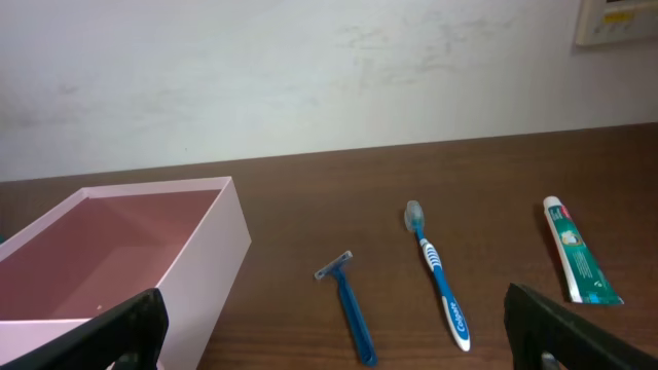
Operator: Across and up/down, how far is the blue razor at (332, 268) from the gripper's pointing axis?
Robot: 0.5 cm to the right; 15.3 cm down
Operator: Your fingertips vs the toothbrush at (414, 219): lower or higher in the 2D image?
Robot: lower
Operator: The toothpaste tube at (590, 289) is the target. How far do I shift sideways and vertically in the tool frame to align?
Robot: 22.0 cm to the right; 12.3 cm down
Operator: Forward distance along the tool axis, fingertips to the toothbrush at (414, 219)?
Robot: approximately 26.2 cm
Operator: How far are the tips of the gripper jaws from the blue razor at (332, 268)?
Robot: approximately 25.7 cm
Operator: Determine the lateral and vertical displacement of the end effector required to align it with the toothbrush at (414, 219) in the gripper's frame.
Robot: 10.1 cm to the right; 12.6 cm down
